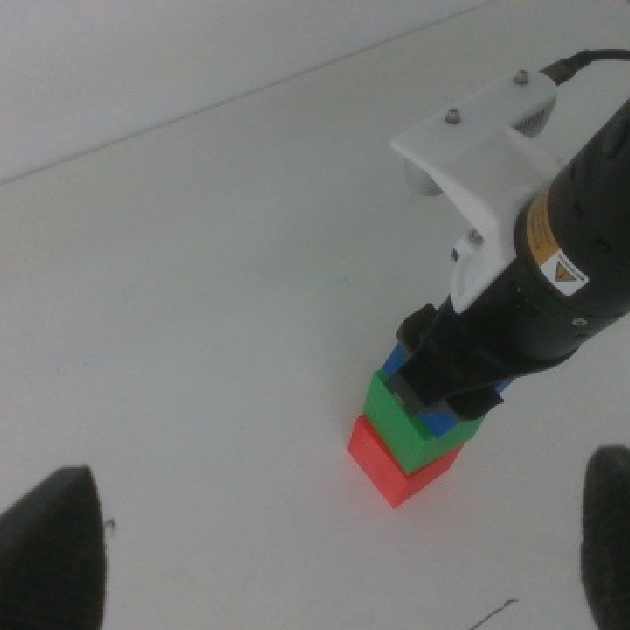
Prompt: Should the TCP slide left or right to align with the green cube near [413, 445]?
Response: right

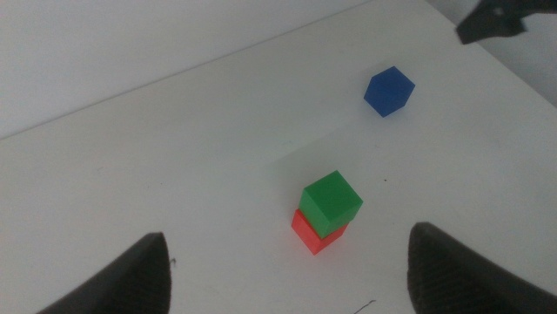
Prompt: Should the TCP slide left or right to align with the green cube near [332, 203]?
Response: right

